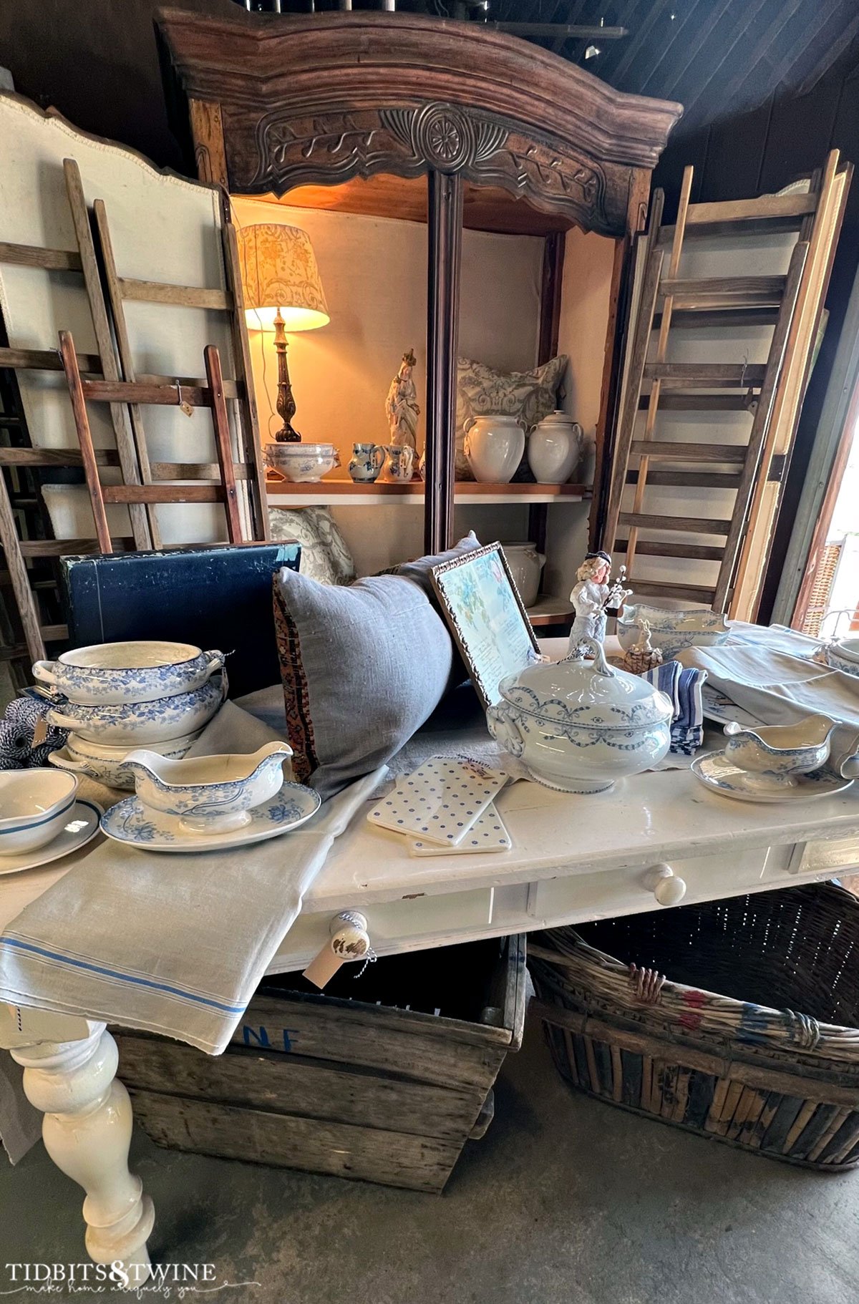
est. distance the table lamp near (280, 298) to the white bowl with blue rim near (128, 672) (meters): 1.313
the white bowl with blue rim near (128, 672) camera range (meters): 0.846
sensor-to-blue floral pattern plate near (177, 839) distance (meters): 0.775
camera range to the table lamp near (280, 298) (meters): 1.784
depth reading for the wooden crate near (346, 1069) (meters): 1.026
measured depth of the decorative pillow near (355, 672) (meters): 0.880
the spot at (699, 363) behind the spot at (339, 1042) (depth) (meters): 1.079
